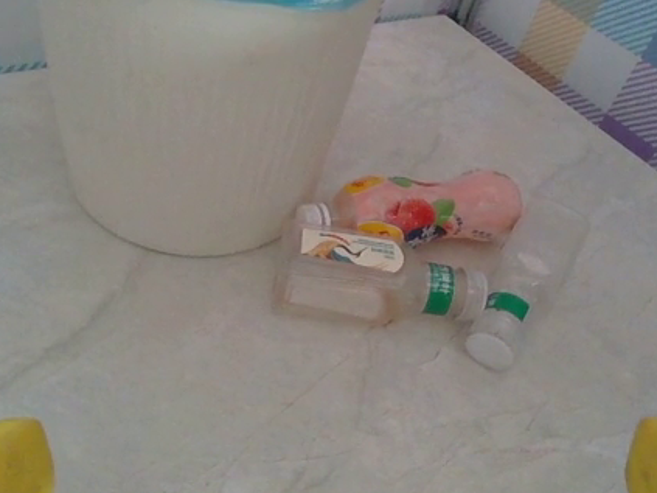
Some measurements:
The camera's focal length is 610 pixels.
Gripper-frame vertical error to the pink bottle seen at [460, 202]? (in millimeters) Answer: Shift 143 millimeters down.
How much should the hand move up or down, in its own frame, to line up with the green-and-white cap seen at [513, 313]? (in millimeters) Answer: The gripper should go 193 millimeters down.
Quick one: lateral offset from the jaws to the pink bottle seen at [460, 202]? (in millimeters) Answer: I'd say 108 millimeters right.
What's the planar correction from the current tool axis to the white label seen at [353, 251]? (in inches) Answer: Shift 0.5 inches right and 5.7 inches down.
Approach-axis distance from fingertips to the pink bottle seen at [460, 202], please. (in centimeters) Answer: Around 40.6 centimeters to go.
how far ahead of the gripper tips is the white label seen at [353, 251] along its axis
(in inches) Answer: It's 12.8 inches.
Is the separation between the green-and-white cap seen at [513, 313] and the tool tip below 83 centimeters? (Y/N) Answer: Y
